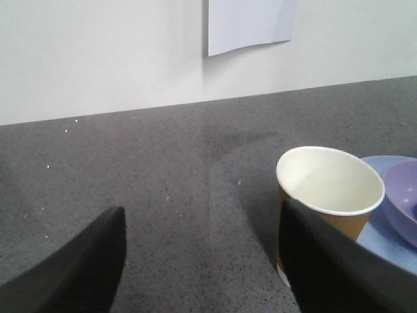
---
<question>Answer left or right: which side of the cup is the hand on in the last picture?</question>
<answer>left</answer>
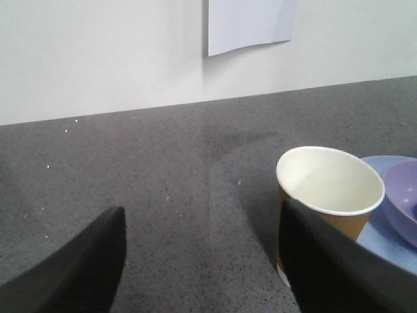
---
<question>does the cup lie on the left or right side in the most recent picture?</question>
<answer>right</answer>
